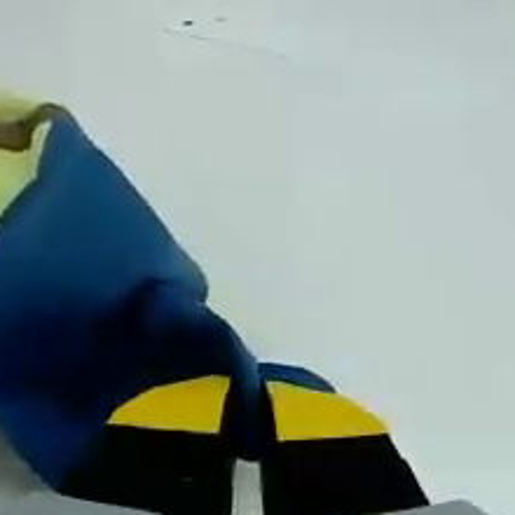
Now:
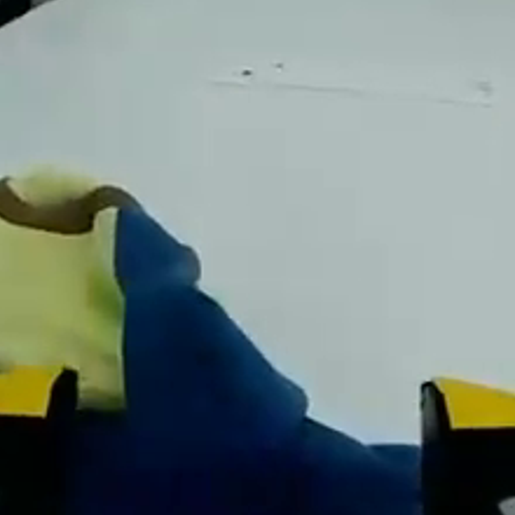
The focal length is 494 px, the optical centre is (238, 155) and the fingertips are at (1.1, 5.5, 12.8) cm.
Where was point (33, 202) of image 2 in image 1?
out of view
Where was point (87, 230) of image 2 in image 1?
[24, 148]
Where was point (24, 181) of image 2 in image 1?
out of view
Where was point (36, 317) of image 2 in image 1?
out of view
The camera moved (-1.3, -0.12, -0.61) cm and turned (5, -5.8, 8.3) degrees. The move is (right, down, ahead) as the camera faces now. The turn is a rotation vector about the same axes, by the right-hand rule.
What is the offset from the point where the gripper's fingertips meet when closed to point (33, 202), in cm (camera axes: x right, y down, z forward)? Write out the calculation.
Same point in image 1: out of view, so can't triangulate
Estimated depth ≈ 25.5 cm
Right of the camera ≈ -11.3 cm
Down from the camera ≈ 2.6 cm
From the fingertips = (right, down, depth) − fingertips = (-11.3, 2.6, 25.5) − (1.1, 5.5, 12.8) = (-12.4, -2.9, 12.7) cm
Between the fingers? no
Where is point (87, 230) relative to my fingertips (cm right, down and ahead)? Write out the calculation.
Same point in image 1: (24, 148)
Lens distortion: too large to triangulate
Estimated depth ≈ 23.8 cm
Right of the camera ≈ -7.6 cm
Down from the camera ≈ 3.8 cm
From the fingertips = (right, down, depth) − fingertips = (-7.6, 3.8, 23.8) − (1.1, 5.5, 12.8) = (-8.7, -1.7, 11.0) cm
Between the fingers? no
